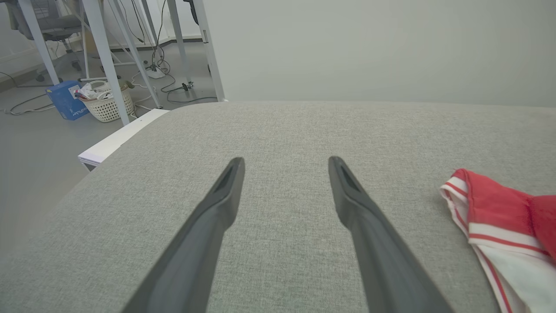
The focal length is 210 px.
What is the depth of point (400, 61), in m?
0.54
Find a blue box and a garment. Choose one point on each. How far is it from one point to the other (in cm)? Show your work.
Blue box: at (65, 99), depth ≈ 125.8 cm
Garment: at (491, 208), depth ≈ 16.5 cm
Gap across the image ≈ 153.9 cm
Depth gap = 125.8 - 16.5 = 109.3 cm
Total distance = sqrt(gap across the image^2 + depth gap^2) = sqrt(153.9^2 + 109.3^2) = 188.8 cm
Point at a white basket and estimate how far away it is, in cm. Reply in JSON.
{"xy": [108, 104], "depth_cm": 118.4}
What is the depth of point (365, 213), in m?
0.07
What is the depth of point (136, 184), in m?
0.26
